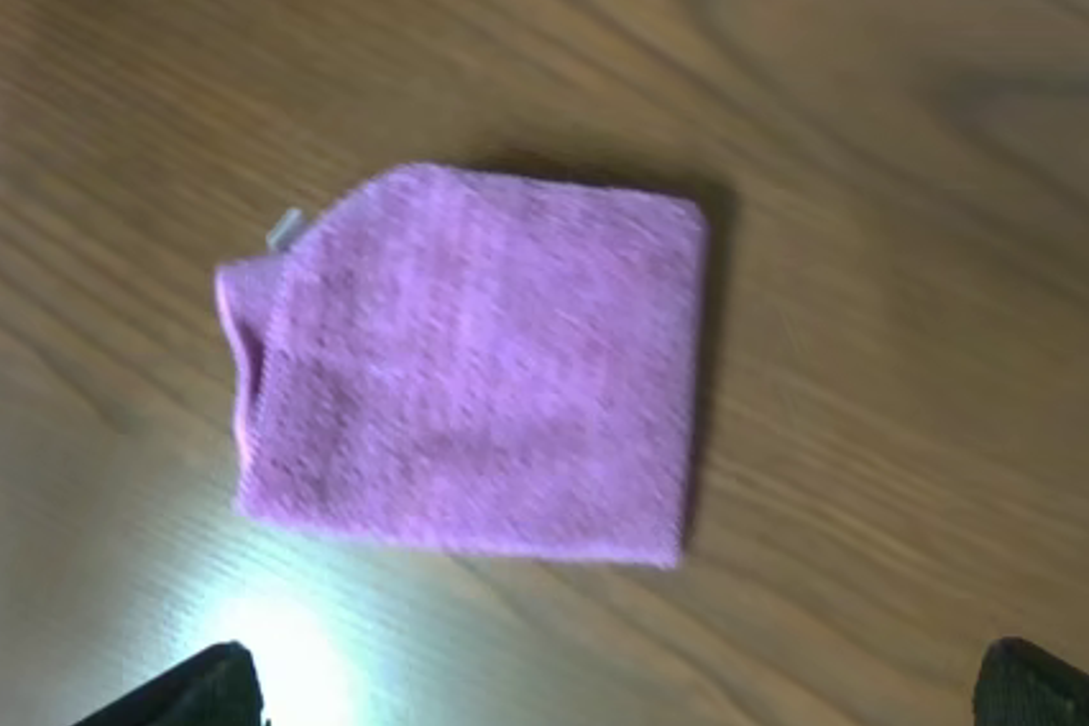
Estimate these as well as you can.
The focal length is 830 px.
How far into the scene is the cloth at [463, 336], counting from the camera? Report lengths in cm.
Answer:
Its depth is about 27.2 centimeters.
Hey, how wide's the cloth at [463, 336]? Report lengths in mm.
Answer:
Somewhere near 152 millimeters.
